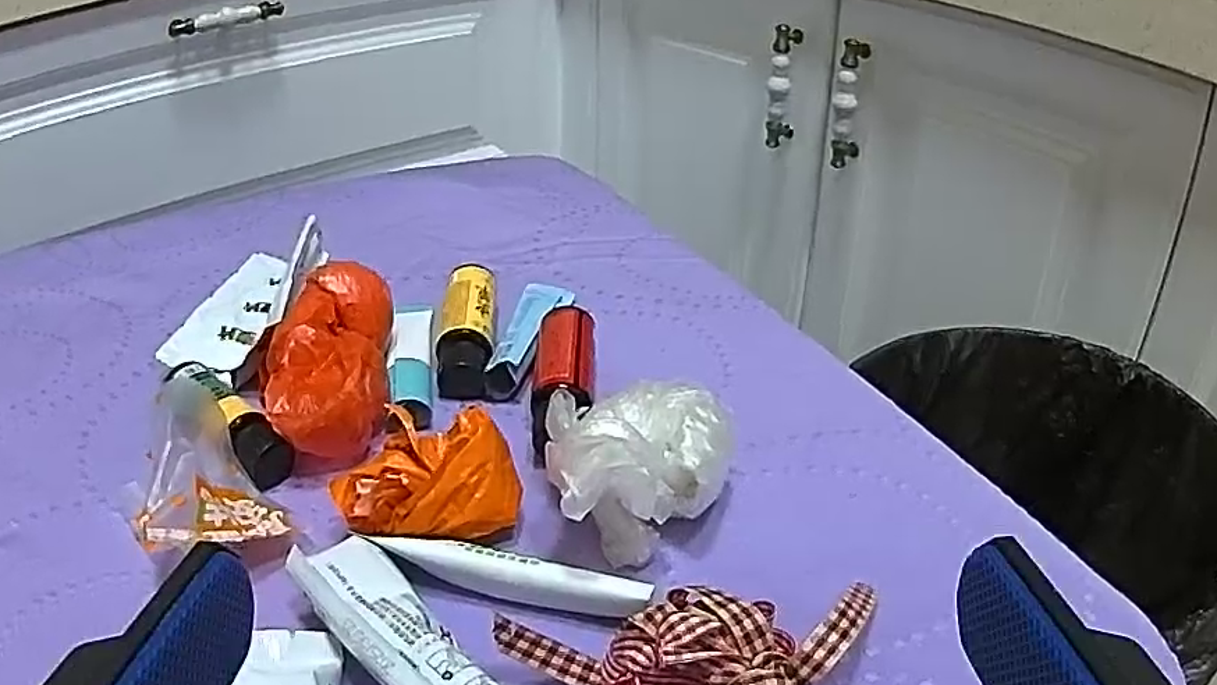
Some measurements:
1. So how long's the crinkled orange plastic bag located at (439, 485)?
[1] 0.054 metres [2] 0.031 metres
[1] 0.054 metres
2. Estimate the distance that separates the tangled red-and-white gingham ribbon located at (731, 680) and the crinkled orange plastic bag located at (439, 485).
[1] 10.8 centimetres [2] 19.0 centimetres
[1] 10.8 centimetres
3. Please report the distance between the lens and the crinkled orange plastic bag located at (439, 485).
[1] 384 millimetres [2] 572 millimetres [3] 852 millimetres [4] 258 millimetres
[4] 258 millimetres
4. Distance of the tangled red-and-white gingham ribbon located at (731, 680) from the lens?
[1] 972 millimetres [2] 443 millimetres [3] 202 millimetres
[3] 202 millimetres
